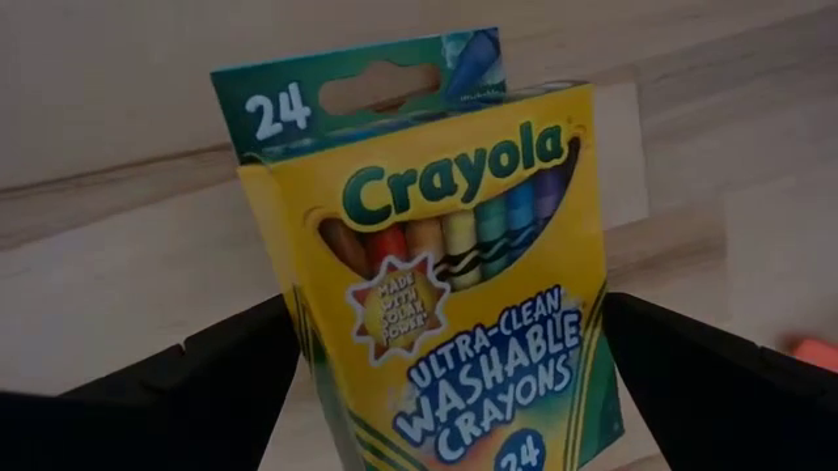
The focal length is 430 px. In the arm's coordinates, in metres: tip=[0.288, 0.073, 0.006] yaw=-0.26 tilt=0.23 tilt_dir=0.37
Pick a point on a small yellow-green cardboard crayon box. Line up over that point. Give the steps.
Small yellow-green cardboard crayon box: pixel (432, 262)
Where the gripper would land: (461, 314)
Error right in the picture ≈ -0.013 m
Error up in the picture ≈ 0.021 m
Picture right, in the arm's axes = (cos(yaw), sin(yaw)) = (cos(-0.26), sin(-0.26)) = (0.966, -0.257)
Picture up, in the arm's axes = (-sin(yaw), cos(yaw)) = (0.257, 0.966)
Move = error right * picture right + error up * picture up = -0.013 * (0.966, -0.257) + 0.021 * (0.257, 0.966) = (-0.007, 0.024) m
New position = tip + move = (0.288, 0.073) + (-0.007, 0.024) = (0.281, 0.097) m
Distance to move = sqrt((-0.007)^2 + 0.024^2) = 0.025 m
Already lined up (within 0.02 m)? 0.025 >= 0.02, so no
